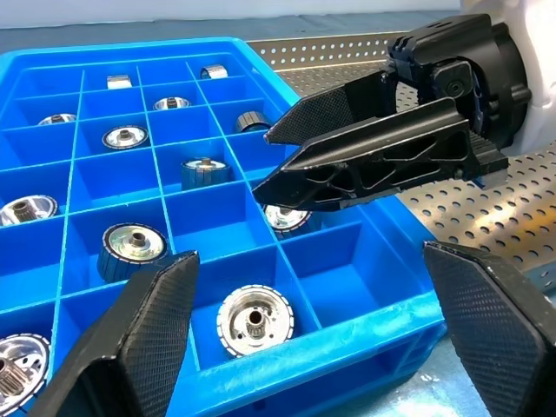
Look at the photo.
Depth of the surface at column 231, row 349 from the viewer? 17 cm.
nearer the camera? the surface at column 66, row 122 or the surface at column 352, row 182 The surface at column 352, row 182.
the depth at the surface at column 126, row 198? 27 cm.
